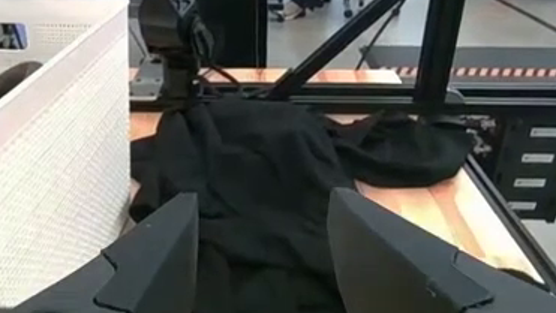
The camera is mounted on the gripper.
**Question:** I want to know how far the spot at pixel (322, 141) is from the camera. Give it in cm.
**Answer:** Looks like 55.1 centimeters.

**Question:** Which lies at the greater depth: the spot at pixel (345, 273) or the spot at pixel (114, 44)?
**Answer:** The spot at pixel (114, 44) is the more distant one.

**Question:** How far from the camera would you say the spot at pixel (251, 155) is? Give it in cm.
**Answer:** It's about 54.2 centimeters away.

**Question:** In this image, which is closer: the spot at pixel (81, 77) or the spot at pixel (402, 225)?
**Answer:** The spot at pixel (402, 225) is closer to the camera.

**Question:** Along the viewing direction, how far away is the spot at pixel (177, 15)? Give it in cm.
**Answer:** Somewhere near 61.5 centimeters.

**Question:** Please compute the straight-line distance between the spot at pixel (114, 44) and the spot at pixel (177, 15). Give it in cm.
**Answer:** Roughly 24.4 centimeters.

